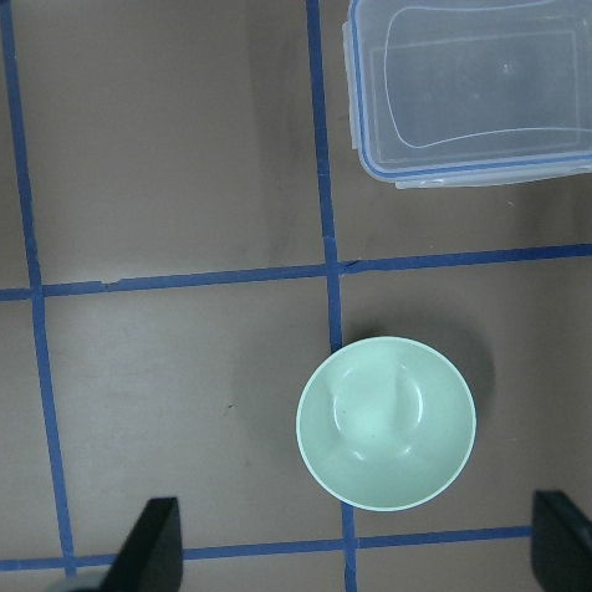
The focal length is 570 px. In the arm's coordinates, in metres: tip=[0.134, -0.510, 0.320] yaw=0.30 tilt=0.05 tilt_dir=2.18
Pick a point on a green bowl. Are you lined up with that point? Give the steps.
Green bowl: at (386, 416)
Where the gripper would land: (332, 356)
Gap right in the picture ~ 0.045 m
Gap up in the picture ~ -0.057 m
Picture right, in the arm's axes = (cos(yaw), sin(yaw)) = (cos(0.30), sin(0.30)) = (0.955, 0.296)
Picture up, in the arm's axes = (-sin(yaw), cos(yaw)) = (-0.296, 0.955)
Move = gap right * picture right + gap up * picture up = 0.045 * (0.955, 0.296) + (-0.057) * (-0.296, 0.955) = (0.060, -0.041) m
Target = tip + move = (0.134, -0.510) + (0.060, -0.041) = (0.194, -0.551) m
Length of the move = sqrt(0.060**2 + (-0.041)**2) = 0.073 m
Lined up (within 0.02 m)? 0.073 >= 0.02, so no
